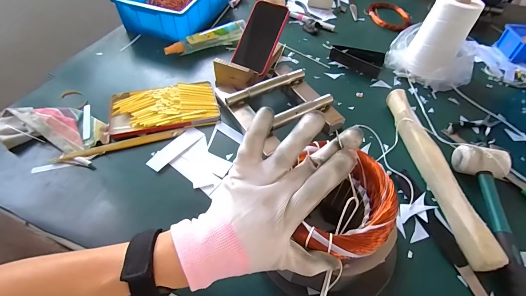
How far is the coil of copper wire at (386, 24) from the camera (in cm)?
82.9
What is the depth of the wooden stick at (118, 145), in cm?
49.5
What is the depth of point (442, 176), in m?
0.452
